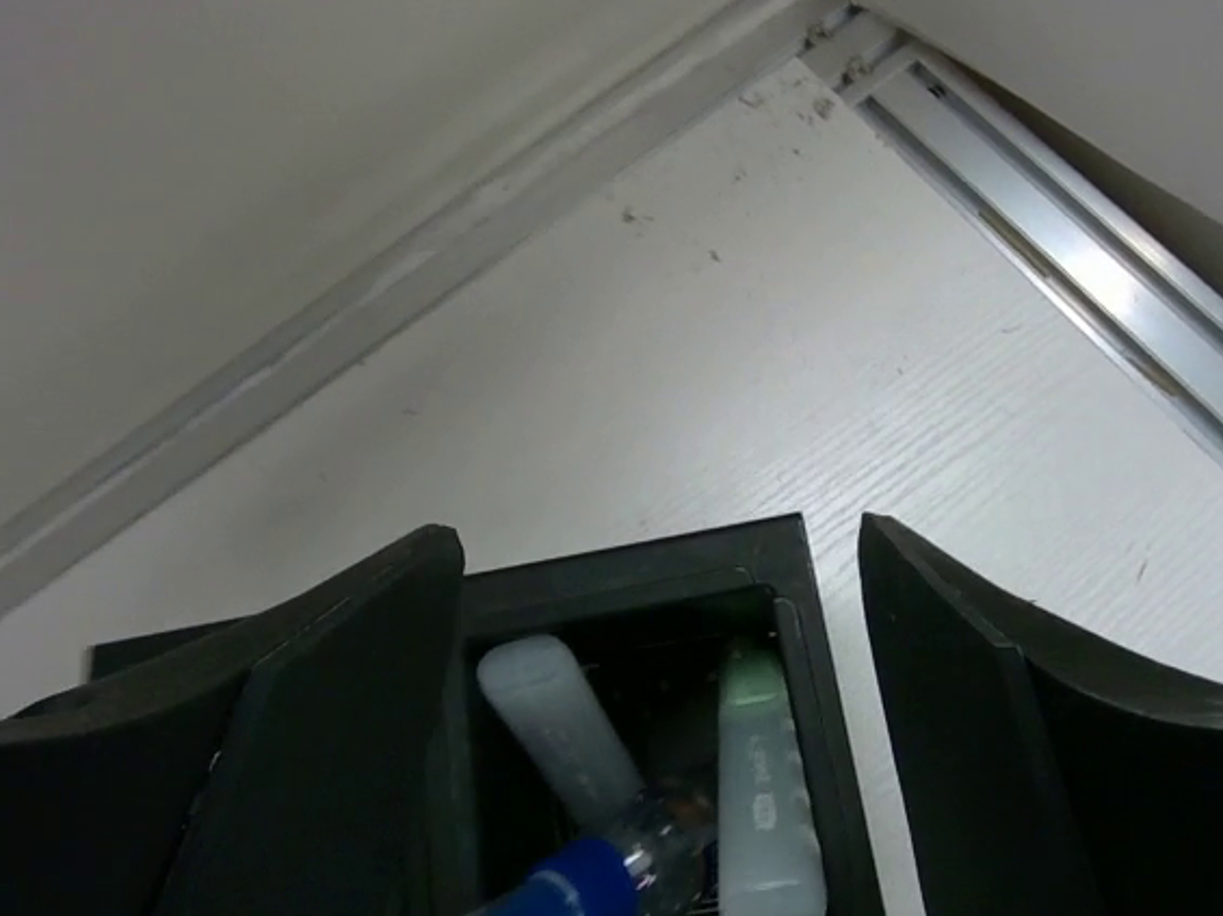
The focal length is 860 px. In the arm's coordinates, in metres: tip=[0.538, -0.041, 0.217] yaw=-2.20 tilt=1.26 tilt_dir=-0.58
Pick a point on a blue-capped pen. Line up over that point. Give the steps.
Blue-capped pen: pixel (566, 901)
Spot straight below the gripper: (707, 603)
Gap right in the image ≈ -0.032 m
Gap up in the image ≈ -0.063 m
Image right, in the arm's axes = (cos(yaw), sin(yaw)) = (cos(-2.20), sin(-2.20)) = (-0.589, -0.808)
Image up, in the arm's axes = (-sin(yaw), cos(yaw)) = (0.808, -0.589)
Move = gap right · image right + gap up · image up = -0.032 · (-0.589, -0.808) + (-0.063) · (0.808, -0.589) = (-0.032, 0.063) m
New position = tip + move = (0.538, -0.041) + (-0.032, 0.063) = (0.506, 0.022) m
Distance to move = √((-0.032)² + 0.063²) = 0.071 m
Lined up before moving (within 0.02 m)? 0.071 ≥ 0.02, so no
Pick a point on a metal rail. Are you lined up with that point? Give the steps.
Metal rail: pixel (1118, 295)
Spot straight below the gripper: (707, 603)
Gap right in the image ≈ 0.157 m
Gap up in the image ≈ 0.148 m
Image right, in the arm's axes = (cos(yaw), sin(yaw)) = (cos(-2.20), sin(-2.20)) = (-0.589, -0.808)
Image up, in the arm's axes = (-sin(yaw), cos(yaw)) = (0.808, -0.589)
Move = gap right · image right + gap up · image up = 0.157 · (-0.589, -0.808) + 0.148 · (0.808, -0.589) = (0.027, -0.214) m
New position = tip + move = (0.538, -0.041) + (0.027, -0.214) = (0.565, -0.255) m
Distance to move = √(0.027² + (-0.214)²) = 0.216 m
Lined up (within 0.02 m)? 0.216 ≥ 0.02, so no
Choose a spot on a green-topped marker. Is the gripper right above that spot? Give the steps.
Green-topped marker: pixel (767, 815)
Spot straight below the gripper: (707, 603)
Gap right in the image ≈ 0.011 m
Gap up in the image ≈ -0.047 m
Image right, in the arm's axes = (cos(yaw), sin(yaw)) = (cos(-2.20), sin(-2.20)) = (-0.589, -0.808)
Image up, in the arm's axes = (-sin(yaw), cos(yaw)) = (0.808, -0.589)
Move = gap right · image right + gap up · image up = 0.011 · (-0.589, -0.808) + (-0.047) · (0.808, -0.589) = (-0.044, 0.019) m
New position = tip + move = (0.538, -0.041) + (-0.044, 0.019) = (0.494, -0.022) m
Distance to move = √((-0.044)² + 0.019²) = 0.048 m
Lined up (within 0.02 m)? 0.048 ≥ 0.02, so no
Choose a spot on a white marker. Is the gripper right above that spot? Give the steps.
White marker: pixel (544, 717)
Spot straight below the gripper: (707, 603)
Gap right in the image ≈ -0.043 m
Gap up in the image ≈ -0.025 m
Image right, in the arm's axes = (cos(yaw), sin(yaw)) = (cos(-2.20), sin(-2.20)) = (-0.589, -0.808)
Image up, in the arm's axes = (-sin(yaw), cos(yaw)) = (0.808, -0.589)
Move = gap right · image right + gap up · image up = -0.043 · (-0.589, -0.808) + (-0.025) · (0.808, -0.589) = (0.005, 0.049) m
New position = tip + move = (0.538, -0.041) + (0.005, 0.049) = (0.543, 0.008) m
Distance to move = √(0.005² + 0.049²) = 0.049 m
Lined up (within 0.02 m)? 0.049 ≥ 0.02, so no
